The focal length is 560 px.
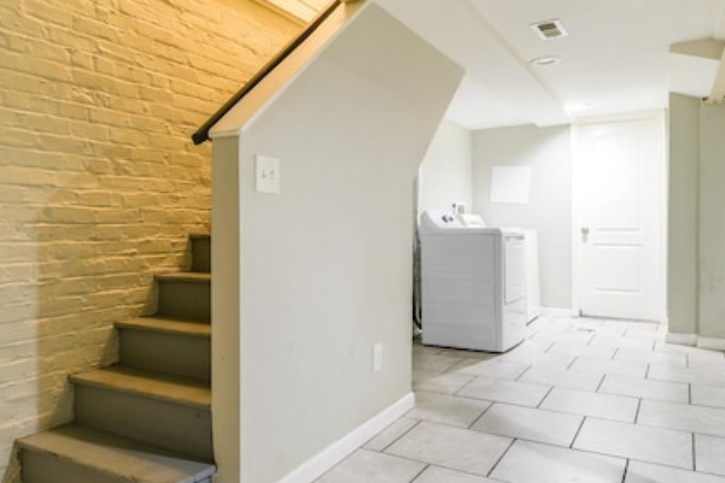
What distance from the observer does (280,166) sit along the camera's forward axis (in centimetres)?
209

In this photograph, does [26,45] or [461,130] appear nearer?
[26,45]

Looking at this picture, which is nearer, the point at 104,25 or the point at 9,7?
the point at 9,7

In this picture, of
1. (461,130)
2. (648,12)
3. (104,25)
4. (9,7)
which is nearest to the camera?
(9,7)

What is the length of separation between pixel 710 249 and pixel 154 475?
184 inches

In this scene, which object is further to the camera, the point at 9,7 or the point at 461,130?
the point at 461,130

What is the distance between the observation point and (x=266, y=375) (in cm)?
204

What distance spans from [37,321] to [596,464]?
2.38m

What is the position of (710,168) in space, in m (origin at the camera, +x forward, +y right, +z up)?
(4.83, 2.84, 0.61)

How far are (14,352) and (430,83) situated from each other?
2415 mm

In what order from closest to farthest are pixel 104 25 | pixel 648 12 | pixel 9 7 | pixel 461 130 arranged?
pixel 9 7 < pixel 104 25 < pixel 648 12 < pixel 461 130

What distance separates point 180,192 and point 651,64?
3361mm

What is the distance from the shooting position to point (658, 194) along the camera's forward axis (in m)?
6.00

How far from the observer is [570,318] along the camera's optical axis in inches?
249

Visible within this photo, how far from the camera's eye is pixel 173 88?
107 inches

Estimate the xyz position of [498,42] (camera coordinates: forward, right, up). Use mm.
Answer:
(3304, 782, 1168)

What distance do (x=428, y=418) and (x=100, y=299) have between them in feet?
5.84

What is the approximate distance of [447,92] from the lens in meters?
3.42

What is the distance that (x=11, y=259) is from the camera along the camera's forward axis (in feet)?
6.63

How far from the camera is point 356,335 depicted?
2.66 metres

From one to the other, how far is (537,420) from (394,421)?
0.75m

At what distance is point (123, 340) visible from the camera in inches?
97.6

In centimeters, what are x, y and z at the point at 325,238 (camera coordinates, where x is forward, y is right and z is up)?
(239, -16, 1)
